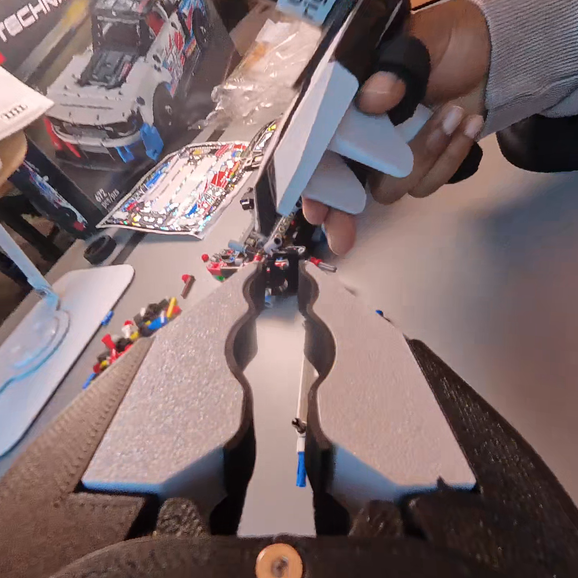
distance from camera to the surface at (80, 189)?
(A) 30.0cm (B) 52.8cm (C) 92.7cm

B

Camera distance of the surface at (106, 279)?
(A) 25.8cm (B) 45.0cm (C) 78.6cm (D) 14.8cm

B

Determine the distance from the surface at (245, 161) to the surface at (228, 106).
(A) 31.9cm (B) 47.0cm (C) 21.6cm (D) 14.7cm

D

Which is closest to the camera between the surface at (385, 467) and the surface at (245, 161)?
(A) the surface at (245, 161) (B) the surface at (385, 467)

B

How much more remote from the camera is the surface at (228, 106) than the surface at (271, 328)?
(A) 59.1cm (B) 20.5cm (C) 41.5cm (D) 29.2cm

D

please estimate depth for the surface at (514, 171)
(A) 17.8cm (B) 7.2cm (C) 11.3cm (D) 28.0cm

D

